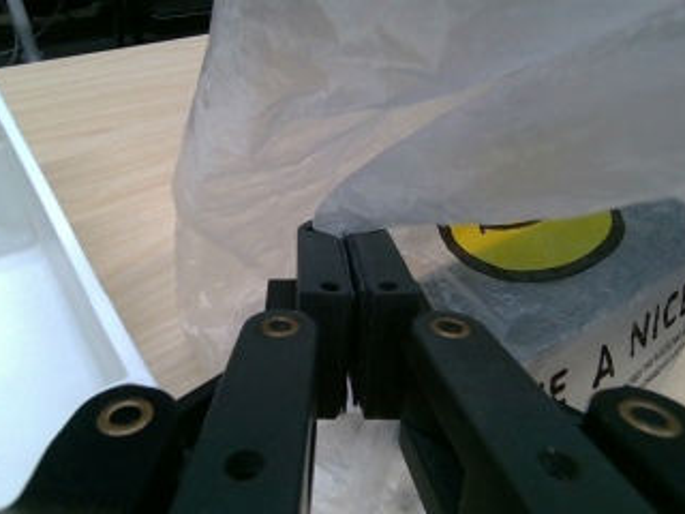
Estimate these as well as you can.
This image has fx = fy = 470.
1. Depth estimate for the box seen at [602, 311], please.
16.2 centimetres.
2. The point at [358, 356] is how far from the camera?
Estimated at 8.6 centimetres.
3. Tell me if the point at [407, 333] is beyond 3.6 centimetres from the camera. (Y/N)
Y
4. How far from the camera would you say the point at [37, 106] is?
Close to 31.2 centimetres.
